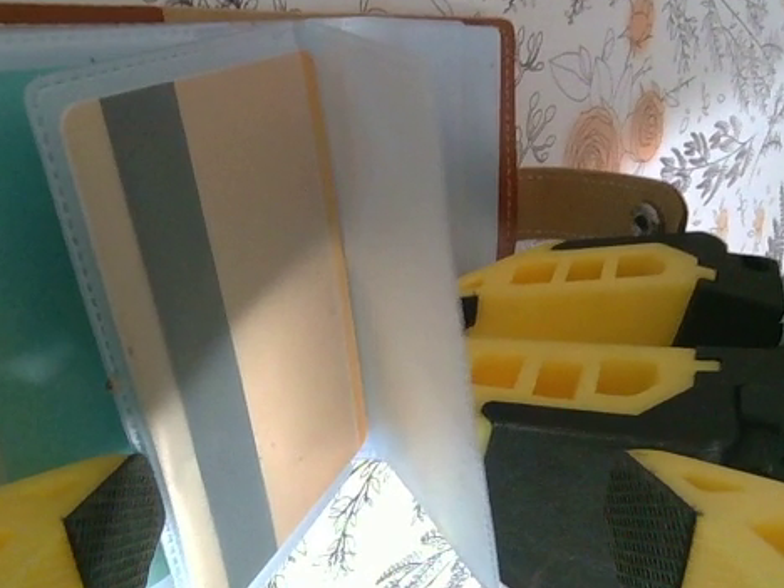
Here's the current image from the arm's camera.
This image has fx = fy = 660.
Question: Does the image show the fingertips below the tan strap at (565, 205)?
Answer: yes

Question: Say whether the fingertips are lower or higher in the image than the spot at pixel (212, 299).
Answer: lower

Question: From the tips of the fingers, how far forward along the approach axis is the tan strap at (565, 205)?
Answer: approximately 10.1 centimeters

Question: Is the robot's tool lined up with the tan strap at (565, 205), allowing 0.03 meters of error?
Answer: no

